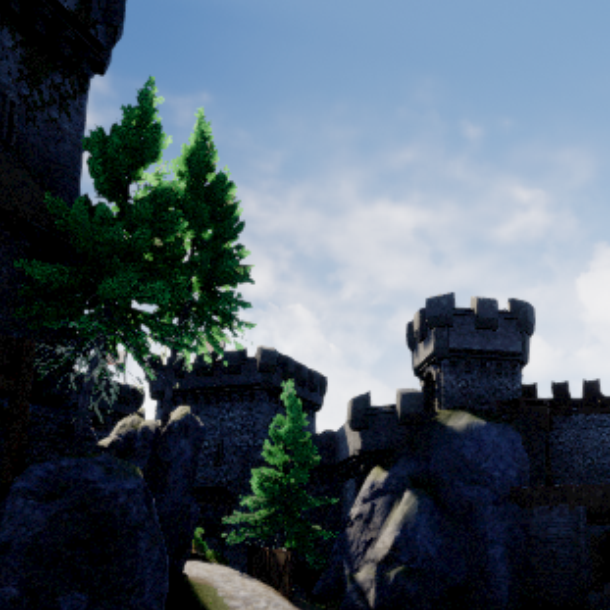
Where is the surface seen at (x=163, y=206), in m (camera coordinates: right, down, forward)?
(-4.39, -2.96, 22.53)

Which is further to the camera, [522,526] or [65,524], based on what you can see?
[522,526]

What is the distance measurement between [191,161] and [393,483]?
17.8 m

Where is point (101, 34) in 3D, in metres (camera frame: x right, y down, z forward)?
(-8.54, -11.46, 32.17)

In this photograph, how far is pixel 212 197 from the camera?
27970 millimetres

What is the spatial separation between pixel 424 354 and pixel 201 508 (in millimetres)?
21449

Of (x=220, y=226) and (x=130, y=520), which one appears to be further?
(x=220, y=226)

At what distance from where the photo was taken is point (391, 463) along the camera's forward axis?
33527 millimetres

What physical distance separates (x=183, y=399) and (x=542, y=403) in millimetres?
29479

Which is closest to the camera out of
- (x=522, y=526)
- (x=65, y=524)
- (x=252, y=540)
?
(x=65, y=524)

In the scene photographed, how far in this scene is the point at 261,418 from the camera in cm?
4910

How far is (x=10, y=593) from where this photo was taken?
51.2 feet

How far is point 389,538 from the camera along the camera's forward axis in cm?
2887

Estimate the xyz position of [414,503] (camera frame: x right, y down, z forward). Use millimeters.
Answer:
(5383, 9764, 29294)

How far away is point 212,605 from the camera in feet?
79.0

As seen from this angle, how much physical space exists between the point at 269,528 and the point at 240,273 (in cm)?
1268

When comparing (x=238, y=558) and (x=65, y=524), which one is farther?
(x=238, y=558)

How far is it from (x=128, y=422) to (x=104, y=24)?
18670 mm

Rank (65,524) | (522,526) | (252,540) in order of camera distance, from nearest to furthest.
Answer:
(65,524)
(522,526)
(252,540)

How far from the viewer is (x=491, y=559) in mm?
27206

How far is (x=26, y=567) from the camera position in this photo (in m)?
15.9

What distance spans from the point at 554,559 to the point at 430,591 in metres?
6.57

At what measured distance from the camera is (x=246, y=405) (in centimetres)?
4997
